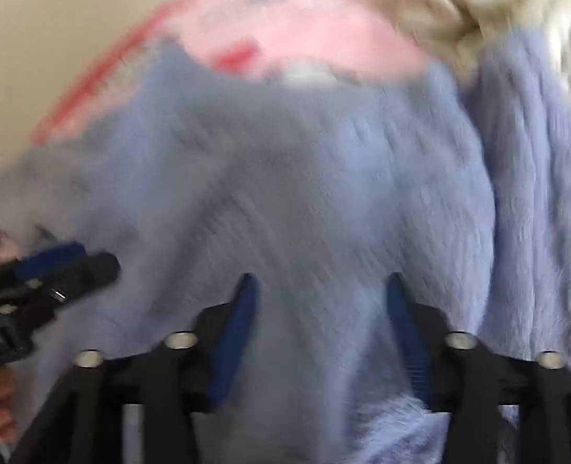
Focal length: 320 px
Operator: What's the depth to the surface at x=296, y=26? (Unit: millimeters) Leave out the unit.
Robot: 428
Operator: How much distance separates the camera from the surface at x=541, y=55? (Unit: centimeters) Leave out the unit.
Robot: 13.7
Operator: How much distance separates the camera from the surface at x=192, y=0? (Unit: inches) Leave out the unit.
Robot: 32.1
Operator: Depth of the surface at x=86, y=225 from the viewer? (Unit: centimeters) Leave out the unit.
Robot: 25.1
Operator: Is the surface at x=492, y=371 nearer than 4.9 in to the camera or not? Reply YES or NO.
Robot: YES
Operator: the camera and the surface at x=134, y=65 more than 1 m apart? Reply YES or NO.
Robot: NO
